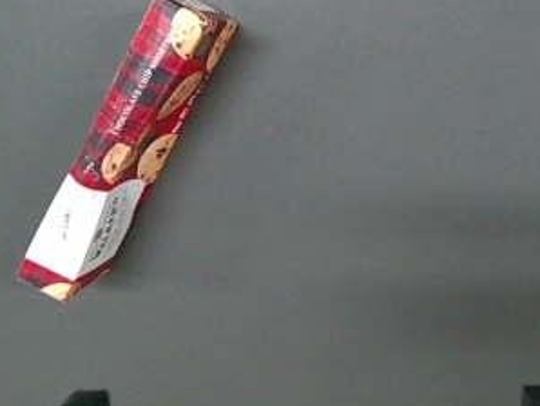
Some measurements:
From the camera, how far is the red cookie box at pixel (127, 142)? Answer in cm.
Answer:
Approximately 46.7 centimetres
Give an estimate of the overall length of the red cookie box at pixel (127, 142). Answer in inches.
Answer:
Approximately 9.0 inches
